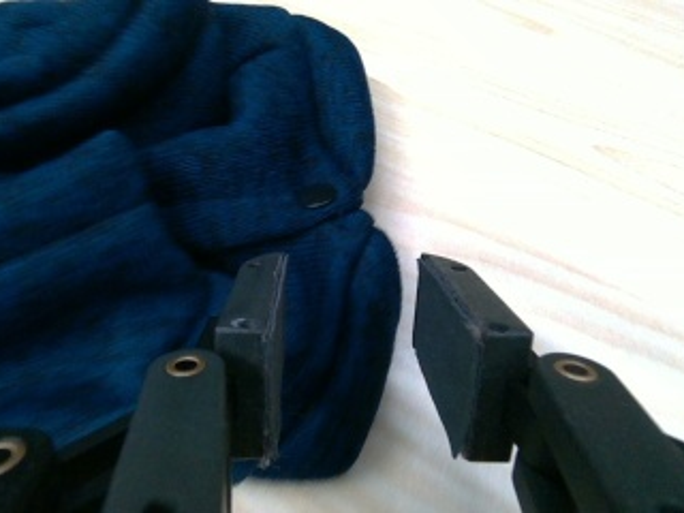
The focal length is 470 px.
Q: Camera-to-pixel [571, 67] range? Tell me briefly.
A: Around 20.8cm.
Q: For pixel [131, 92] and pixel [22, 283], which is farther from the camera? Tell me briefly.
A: My answer is pixel [131, 92].
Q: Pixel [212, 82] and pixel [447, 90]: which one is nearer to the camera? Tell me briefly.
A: Pixel [212, 82] is the nearer one.
